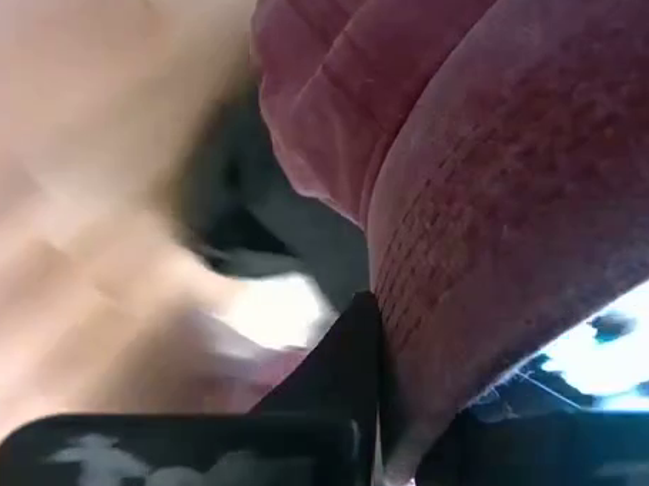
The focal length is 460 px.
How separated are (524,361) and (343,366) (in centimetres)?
2.6

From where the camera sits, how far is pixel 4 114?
0.272 metres

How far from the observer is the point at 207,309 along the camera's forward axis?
480 millimetres

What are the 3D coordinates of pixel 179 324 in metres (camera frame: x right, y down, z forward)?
(-0.140, 0.079, 0.457)

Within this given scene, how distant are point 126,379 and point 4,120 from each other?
25.1 cm

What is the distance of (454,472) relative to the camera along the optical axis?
65 millimetres

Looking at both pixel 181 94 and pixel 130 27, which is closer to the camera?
pixel 130 27

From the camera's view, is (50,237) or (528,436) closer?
(528,436)

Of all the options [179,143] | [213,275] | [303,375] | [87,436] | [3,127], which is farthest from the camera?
[213,275]

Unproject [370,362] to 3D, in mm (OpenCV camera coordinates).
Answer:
(7, 18, 72)

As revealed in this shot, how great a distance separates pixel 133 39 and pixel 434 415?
319 mm

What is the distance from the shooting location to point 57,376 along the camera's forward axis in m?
0.374

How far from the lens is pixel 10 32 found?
10.16 inches

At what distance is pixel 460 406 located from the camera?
0.204 ft

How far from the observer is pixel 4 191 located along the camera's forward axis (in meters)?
0.289

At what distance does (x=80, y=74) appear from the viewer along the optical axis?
29.4cm

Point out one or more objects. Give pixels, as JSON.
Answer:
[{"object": "ribbed maroon fabric", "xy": [522, 171]}]

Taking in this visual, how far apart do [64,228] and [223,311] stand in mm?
205
